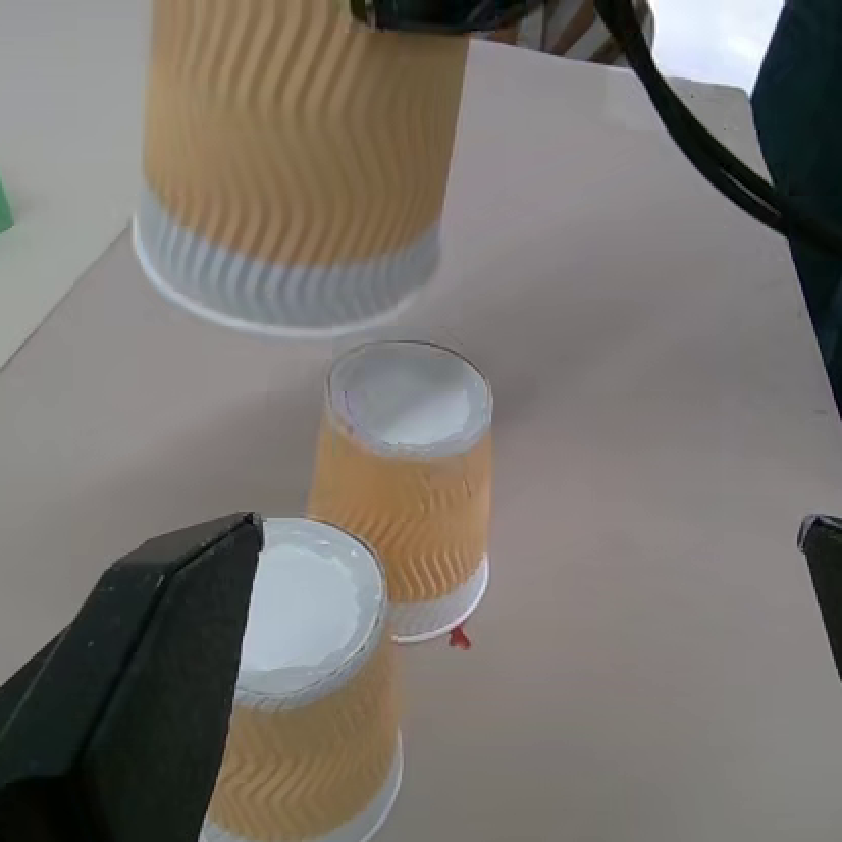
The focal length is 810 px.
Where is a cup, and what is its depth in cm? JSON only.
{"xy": [302, 127], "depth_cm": 15.4}
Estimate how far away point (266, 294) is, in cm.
18.0
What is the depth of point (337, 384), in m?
0.249
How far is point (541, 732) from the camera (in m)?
0.267
